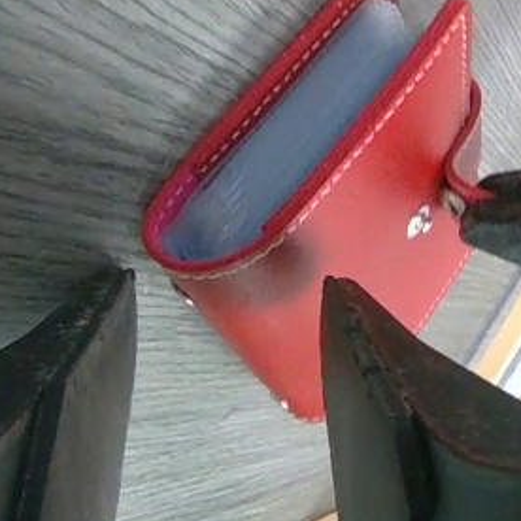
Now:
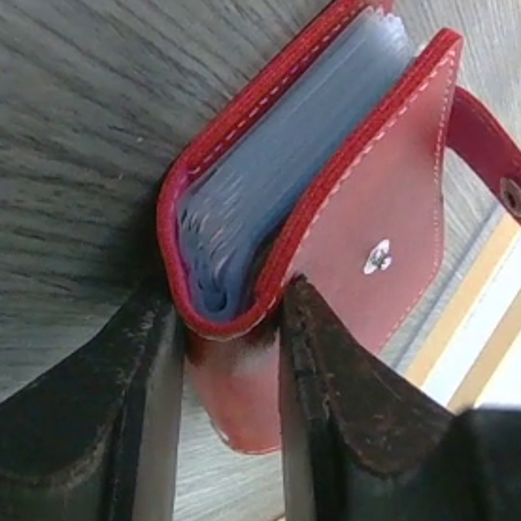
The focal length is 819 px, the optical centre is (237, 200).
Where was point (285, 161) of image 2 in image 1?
[315, 145]
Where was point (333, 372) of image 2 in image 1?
on the gripper
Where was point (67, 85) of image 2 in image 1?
[112, 85]
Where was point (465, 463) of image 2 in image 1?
on the gripper
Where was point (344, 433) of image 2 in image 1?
on the gripper
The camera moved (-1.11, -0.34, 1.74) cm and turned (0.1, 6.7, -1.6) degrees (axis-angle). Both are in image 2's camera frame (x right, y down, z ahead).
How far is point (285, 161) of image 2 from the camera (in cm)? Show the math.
In image 1: (315, 145)
Lens distortion: small
Without the rotation = (315, 145) rotated by (-0.1, -6.7, 1.6) degrees = (220, 148)
Parallax in x = 220 − 285 = -65 px
Pixels from centre = 220 − 237 = -17 px
Depth = (focal length × move right − pixels from centre × move ahead) ÷ parallax = (819 × (-1.11) − (-17) × 1.74) ÷ (-65) = (-909.09 − (-29.58)) ÷ (-65) = -879.51 ÷ (-65) = 13.5 cm
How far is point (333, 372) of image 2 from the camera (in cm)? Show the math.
In image 1: it moves with the camera, so can't triangulate
Depth ≈ 9.7 cm
